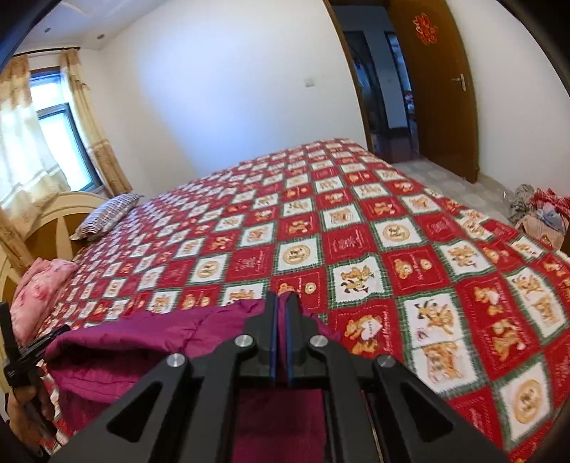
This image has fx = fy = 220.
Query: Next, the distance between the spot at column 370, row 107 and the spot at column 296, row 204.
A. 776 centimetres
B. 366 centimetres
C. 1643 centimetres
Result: B. 366 centimetres
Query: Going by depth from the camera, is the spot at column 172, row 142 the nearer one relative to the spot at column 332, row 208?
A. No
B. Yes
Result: A. No
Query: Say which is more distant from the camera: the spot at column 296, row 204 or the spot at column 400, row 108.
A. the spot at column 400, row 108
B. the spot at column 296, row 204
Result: A. the spot at column 400, row 108
